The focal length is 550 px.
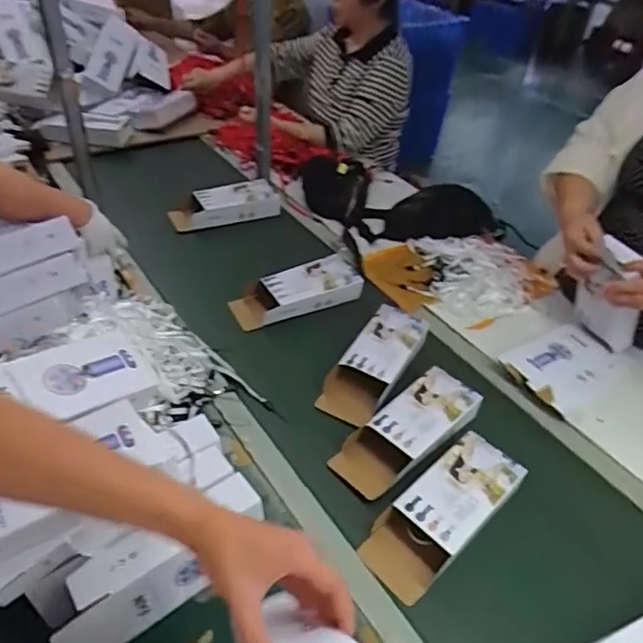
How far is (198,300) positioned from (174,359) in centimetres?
78.2

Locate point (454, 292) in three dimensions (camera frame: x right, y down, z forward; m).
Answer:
(0.269, -0.058, 1.114)

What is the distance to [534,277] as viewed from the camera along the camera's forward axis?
3.959ft

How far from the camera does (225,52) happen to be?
1.752 meters

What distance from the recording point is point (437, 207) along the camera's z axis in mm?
1325

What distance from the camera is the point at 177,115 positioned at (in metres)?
1.577

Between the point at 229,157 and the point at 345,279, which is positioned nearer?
the point at 345,279

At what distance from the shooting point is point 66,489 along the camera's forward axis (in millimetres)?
389

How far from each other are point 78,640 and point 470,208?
1.128 metres

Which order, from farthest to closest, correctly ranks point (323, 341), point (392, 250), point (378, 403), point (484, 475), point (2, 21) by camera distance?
point (2, 21)
point (392, 250)
point (323, 341)
point (378, 403)
point (484, 475)

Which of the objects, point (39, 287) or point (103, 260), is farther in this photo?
point (103, 260)

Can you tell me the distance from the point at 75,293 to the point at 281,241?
60.8 cm

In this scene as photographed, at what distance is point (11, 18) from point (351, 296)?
1118 millimetres

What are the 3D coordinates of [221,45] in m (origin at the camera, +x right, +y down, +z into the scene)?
(-0.327, -0.903, 1.803)

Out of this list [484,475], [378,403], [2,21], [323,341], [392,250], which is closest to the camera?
[484,475]

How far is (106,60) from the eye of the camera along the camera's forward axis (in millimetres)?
1417

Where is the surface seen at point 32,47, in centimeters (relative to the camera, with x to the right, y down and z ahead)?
(-69.7, -66.2, 133.0)

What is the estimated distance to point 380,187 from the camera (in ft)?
4.950

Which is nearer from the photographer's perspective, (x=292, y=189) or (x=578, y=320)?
(x=578, y=320)

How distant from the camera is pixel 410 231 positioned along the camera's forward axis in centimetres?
136.6

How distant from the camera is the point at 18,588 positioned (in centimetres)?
56.0

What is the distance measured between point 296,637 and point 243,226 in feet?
3.518

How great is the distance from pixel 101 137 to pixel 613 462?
132.5 centimetres
